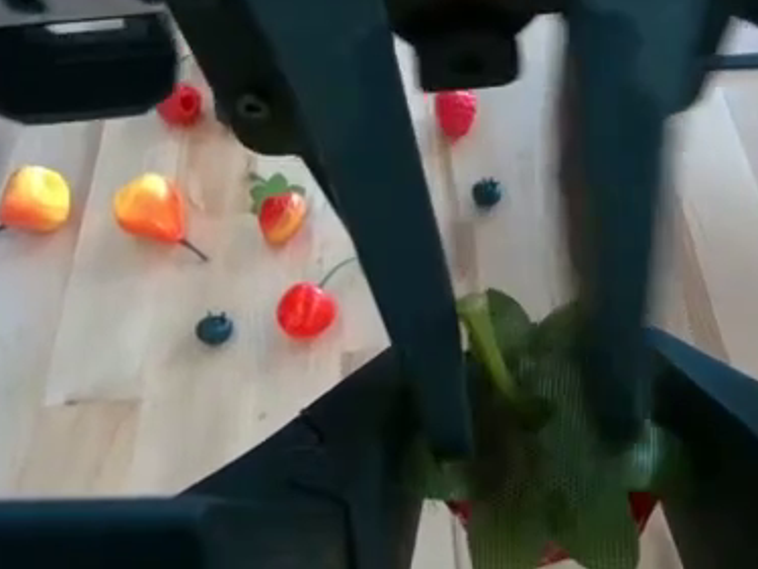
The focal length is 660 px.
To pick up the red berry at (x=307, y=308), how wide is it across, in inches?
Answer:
1.0 inches
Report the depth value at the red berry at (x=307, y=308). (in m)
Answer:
0.290 metres
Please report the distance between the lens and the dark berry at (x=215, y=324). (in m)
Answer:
0.295 metres
